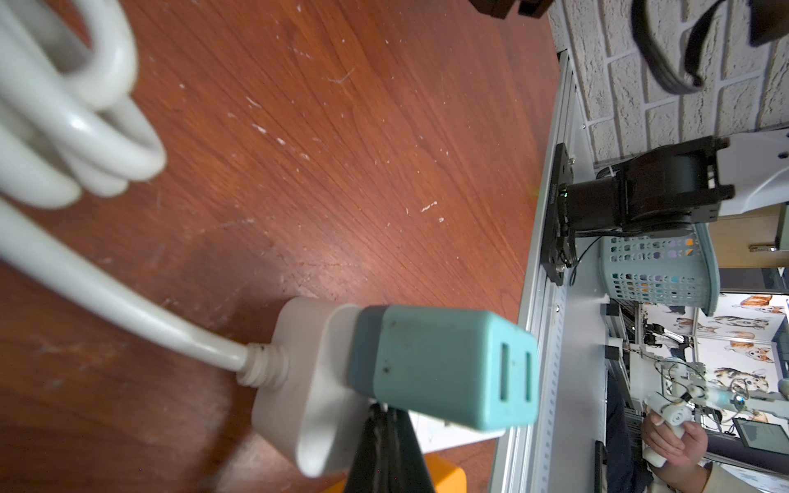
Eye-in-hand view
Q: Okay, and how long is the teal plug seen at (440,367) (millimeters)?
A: 55 millimeters
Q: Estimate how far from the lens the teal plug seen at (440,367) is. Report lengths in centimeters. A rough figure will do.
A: 7 centimeters
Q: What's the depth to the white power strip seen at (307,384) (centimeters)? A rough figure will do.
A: 8 centimeters
